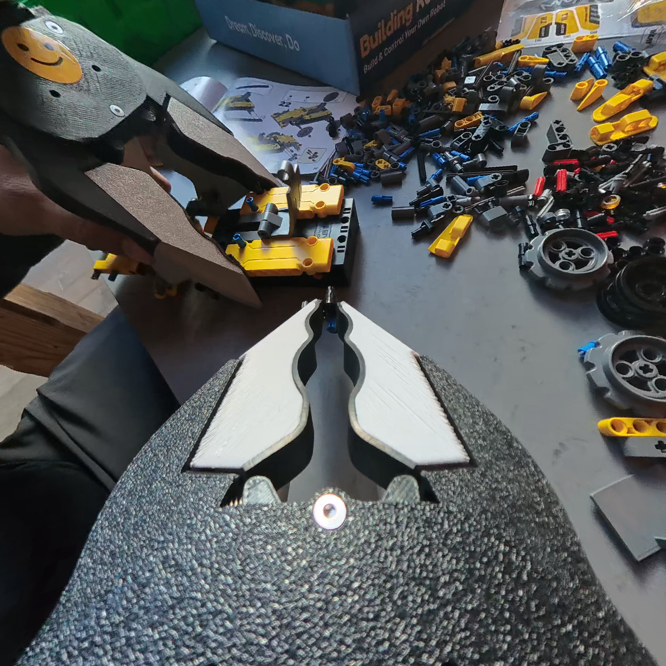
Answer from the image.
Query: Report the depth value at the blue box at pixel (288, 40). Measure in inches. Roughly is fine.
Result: ~11 inches
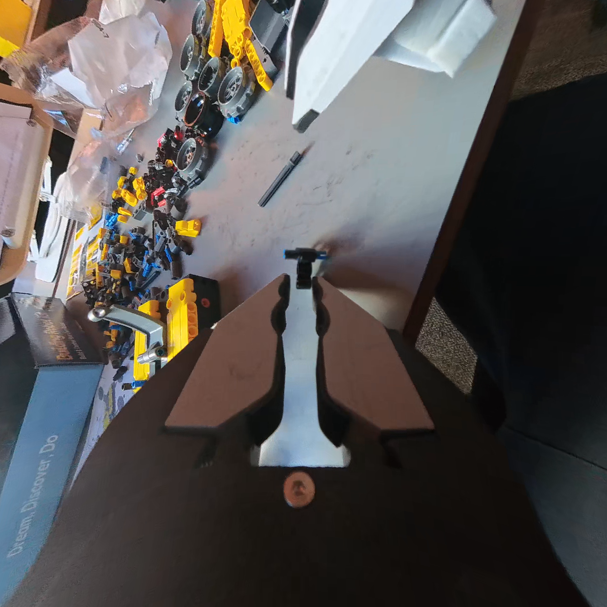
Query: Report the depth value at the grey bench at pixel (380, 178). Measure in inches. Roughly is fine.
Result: ~6 inches
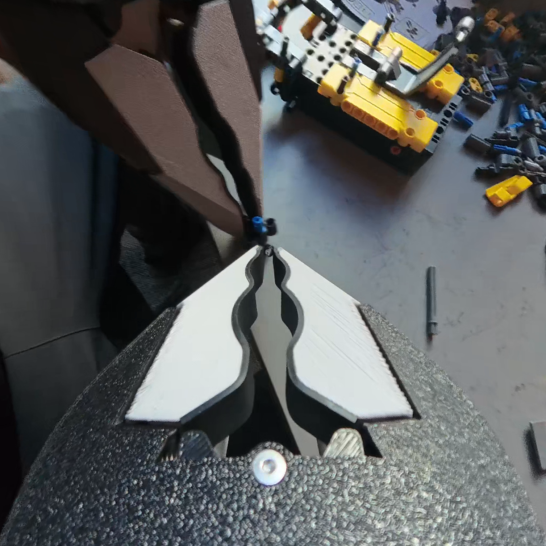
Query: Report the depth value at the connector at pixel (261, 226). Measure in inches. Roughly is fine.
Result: ~6 inches
